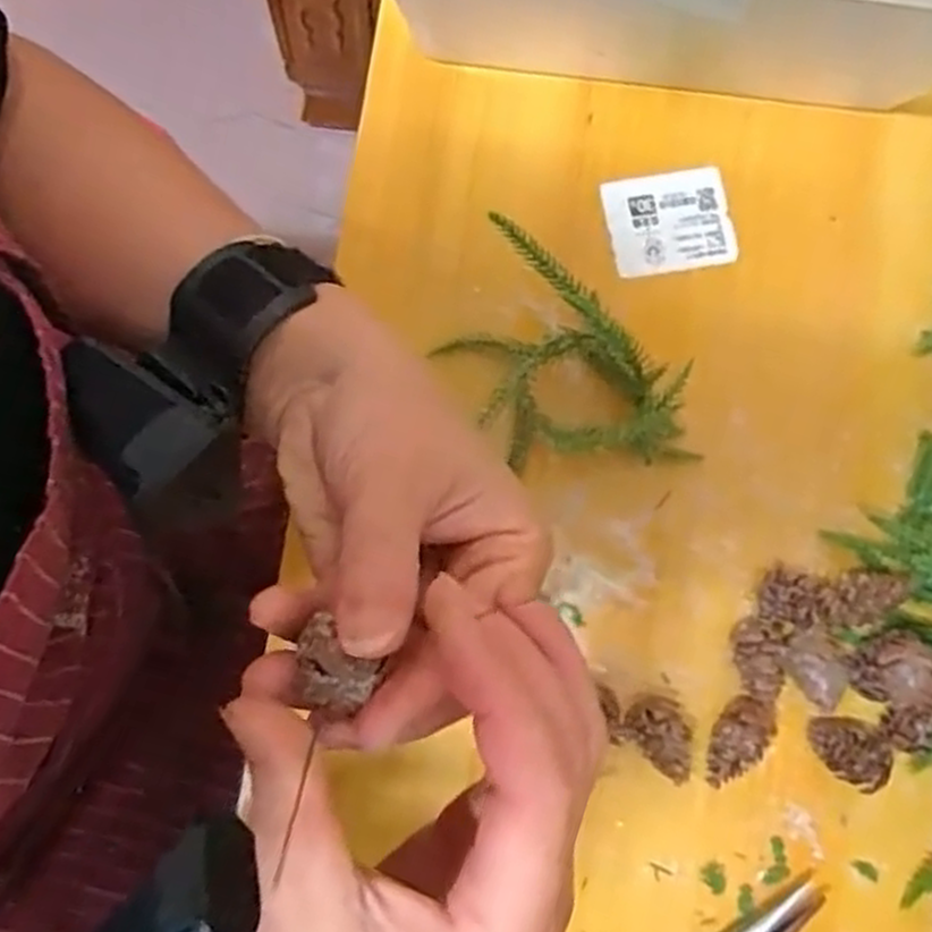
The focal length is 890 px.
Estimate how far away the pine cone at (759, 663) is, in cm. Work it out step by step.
Edges: (758, 615), (758, 699)
Real size ≈ 3.5 cm
Size in the image = 699 - 615 = 84 px
Distance from the camera = focal length * real size / size in the image = 890 * 3.5 / 84 = 37.1 cm
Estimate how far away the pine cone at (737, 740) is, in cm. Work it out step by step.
Edges: (761, 699), (714, 786)
Real size ≈ 4.1 cm
Size in the image = sqrt((761 - 714)^2 + (786 - 699)^2) = 99 px
Distance from the camera = focal length * real size / size in the image = 890 * 4.1 / 99 = 36.9 cm
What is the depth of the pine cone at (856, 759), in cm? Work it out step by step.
Edges: (808, 725), (891, 772)
Real size ≈ 4.0 cm
Size in the image = sqrt((891 - 808)^2 + (772 - 725)^2) = 95 px
Distance from the camera = focal length * real size / size in the image = 890 * 4.0 / 95 = 37.5 cm
